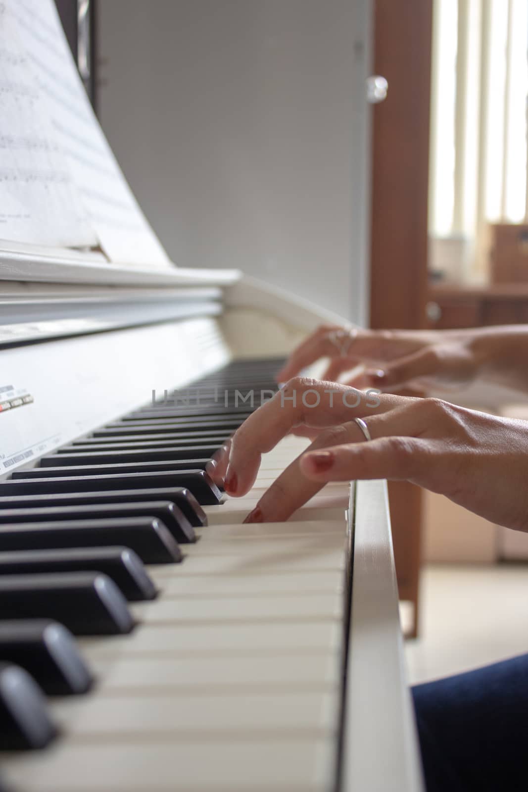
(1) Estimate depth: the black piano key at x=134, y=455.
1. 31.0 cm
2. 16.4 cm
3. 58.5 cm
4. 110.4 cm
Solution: 3
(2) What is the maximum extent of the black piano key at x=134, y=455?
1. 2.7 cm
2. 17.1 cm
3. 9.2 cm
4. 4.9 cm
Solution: 3
